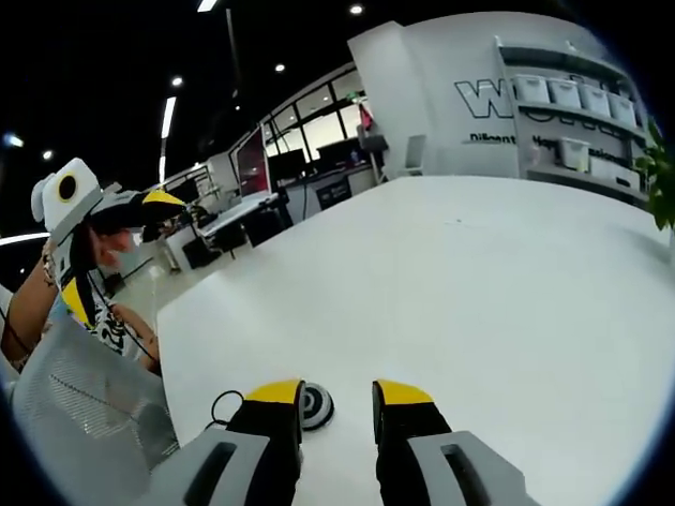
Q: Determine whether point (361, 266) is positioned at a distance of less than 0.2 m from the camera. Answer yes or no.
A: no
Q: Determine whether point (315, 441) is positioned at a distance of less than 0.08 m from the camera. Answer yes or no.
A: no
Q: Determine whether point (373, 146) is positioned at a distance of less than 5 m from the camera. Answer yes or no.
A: yes
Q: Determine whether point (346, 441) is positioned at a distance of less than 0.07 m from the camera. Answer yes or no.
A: no
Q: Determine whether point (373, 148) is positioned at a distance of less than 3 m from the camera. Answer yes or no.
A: yes
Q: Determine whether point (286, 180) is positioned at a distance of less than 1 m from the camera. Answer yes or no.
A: no
